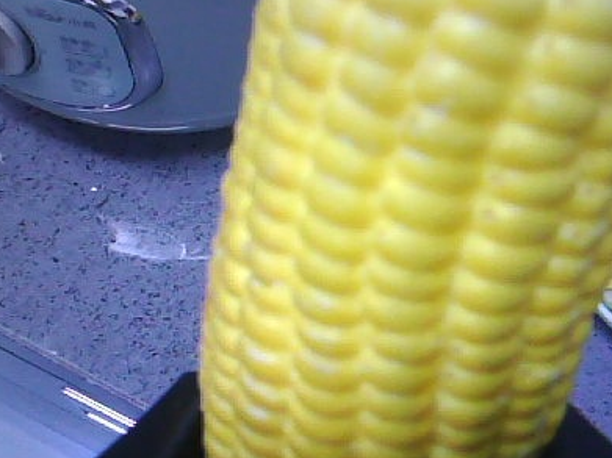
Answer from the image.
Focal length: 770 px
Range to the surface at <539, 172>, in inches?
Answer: 2.9 inches
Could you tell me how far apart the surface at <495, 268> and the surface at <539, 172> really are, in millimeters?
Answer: 11 millimeters
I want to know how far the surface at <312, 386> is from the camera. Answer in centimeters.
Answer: 8.5 centimeters
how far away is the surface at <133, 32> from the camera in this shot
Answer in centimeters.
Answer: 30.2 centimeters
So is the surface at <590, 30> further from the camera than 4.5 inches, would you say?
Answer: nope
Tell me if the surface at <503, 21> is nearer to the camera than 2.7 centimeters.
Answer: nope
